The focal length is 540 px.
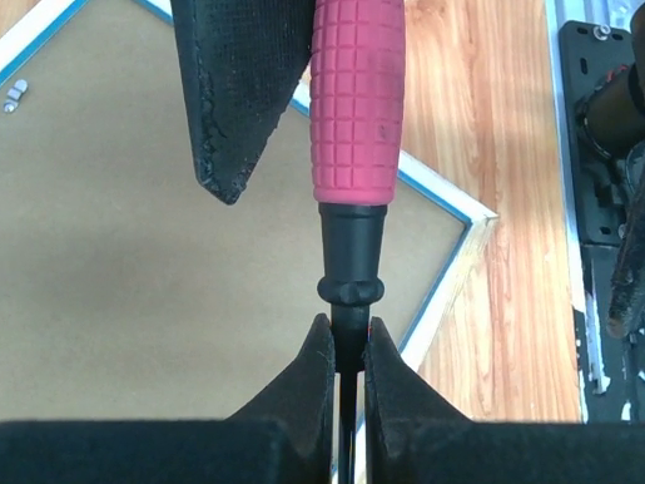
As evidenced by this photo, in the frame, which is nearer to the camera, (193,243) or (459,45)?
(193,243)

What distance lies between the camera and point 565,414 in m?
0.372

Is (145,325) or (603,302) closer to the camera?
(145,325)

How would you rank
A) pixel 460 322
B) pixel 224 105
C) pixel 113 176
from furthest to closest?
pixel 460 322 > pixel 113 176 > pixel 224 105

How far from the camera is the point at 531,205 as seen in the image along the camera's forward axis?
41.2 centimetres

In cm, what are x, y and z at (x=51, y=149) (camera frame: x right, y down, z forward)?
(-16.9, -5.7, 35.0)

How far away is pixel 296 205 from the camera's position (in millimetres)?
369

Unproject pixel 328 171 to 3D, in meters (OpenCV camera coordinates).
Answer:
(0.002, -0.016, 0.123)

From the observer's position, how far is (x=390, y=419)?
77 millimetres

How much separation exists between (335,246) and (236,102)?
0.127 feet

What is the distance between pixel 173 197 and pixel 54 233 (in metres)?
0.073

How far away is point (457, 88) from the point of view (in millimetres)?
428

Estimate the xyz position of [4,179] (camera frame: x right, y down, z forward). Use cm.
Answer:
(-19.3, -3.7, 34.0)

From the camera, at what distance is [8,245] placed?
33.0 centimetres

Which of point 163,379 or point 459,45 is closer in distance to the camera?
point 163,379

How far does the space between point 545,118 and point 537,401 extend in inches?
8.92

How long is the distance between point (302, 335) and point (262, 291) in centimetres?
3.8

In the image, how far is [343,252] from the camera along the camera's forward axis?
0.126 meters

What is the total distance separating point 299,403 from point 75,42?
1.195 ft

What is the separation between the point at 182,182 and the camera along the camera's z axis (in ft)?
1.178

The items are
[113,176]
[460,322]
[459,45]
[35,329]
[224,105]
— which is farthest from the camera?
[459,45]

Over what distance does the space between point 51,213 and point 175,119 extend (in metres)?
0.098

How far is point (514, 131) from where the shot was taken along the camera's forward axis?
1.400 ft
